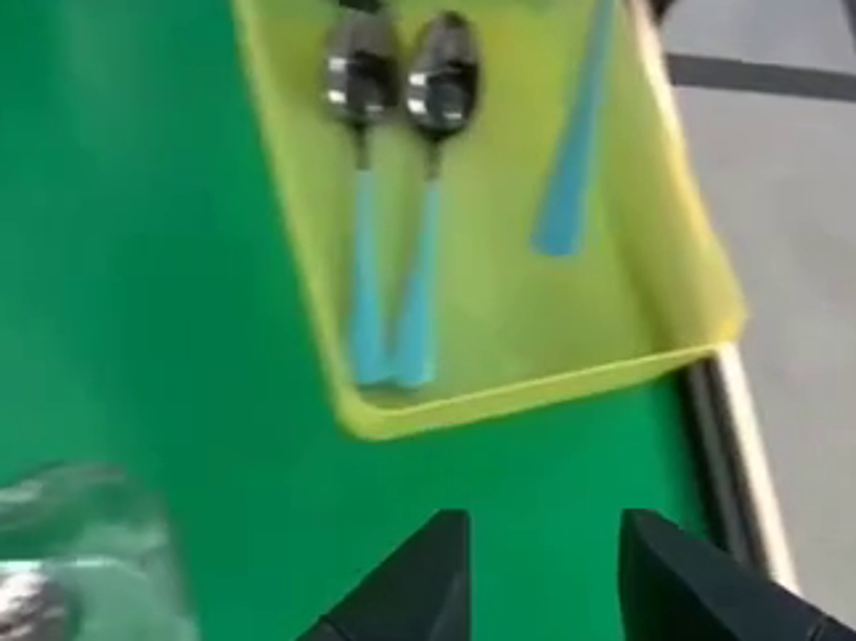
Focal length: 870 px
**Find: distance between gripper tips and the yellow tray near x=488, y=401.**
10.1 inches away.

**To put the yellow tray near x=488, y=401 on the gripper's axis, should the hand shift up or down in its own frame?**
Shift down.

